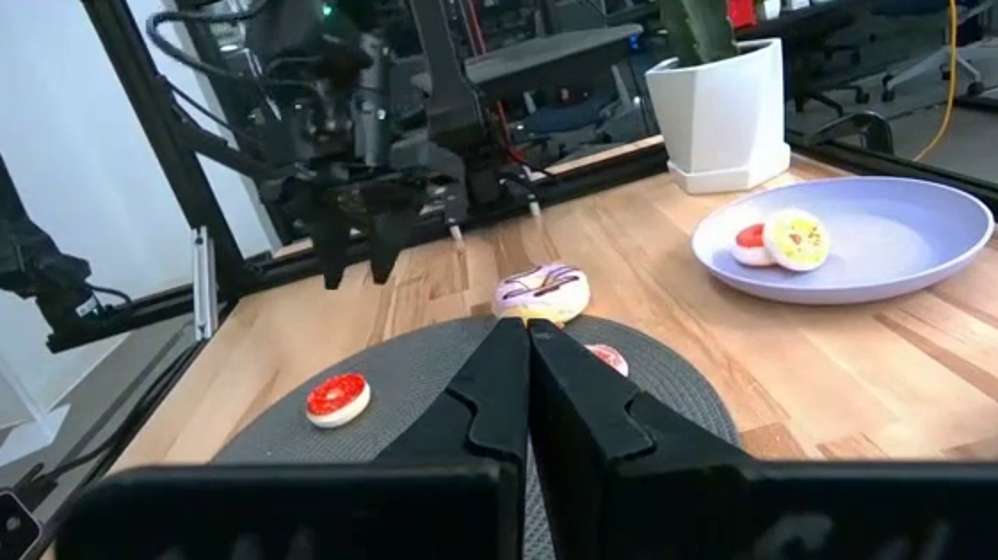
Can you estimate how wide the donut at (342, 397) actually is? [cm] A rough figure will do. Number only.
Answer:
5
